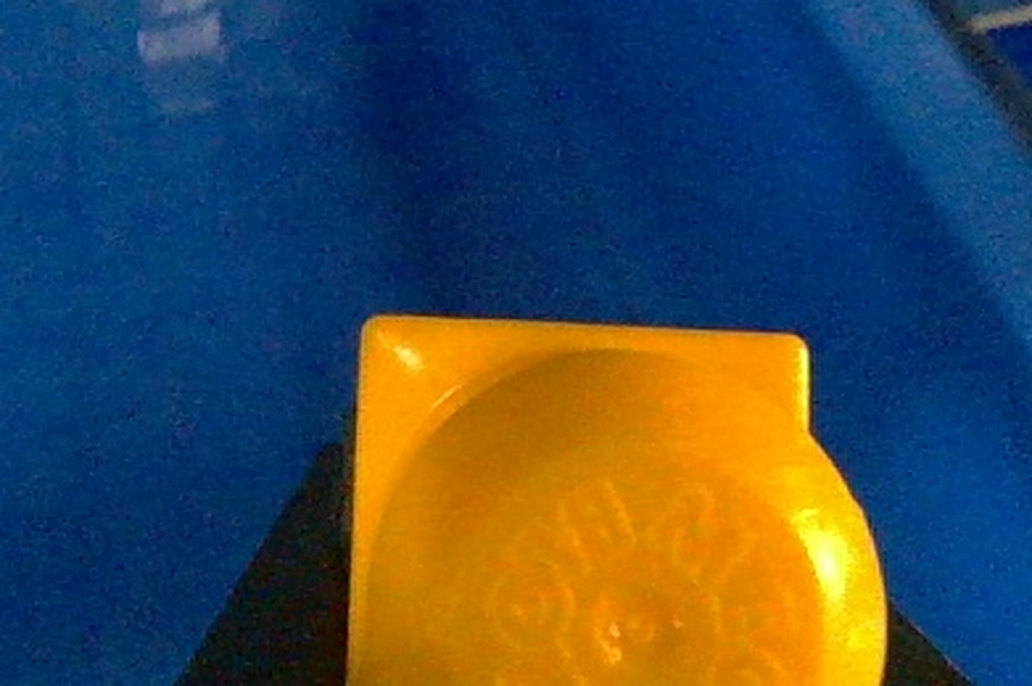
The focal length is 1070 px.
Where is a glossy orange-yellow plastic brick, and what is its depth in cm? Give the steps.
Pixel: (621, 613)
Endpoints: (355, 586), (883, 603)
Span in the image = √((883 - 355)² + (603 - 586)²) = 528 px
Actual span ≈ 3.3 cm
Distance from the camera = focal length · actual span / span in the image = 1070 · 3.3 / 528 = 6.7 cm
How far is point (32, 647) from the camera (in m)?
0.304
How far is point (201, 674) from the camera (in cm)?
7.0
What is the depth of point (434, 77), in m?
0.413
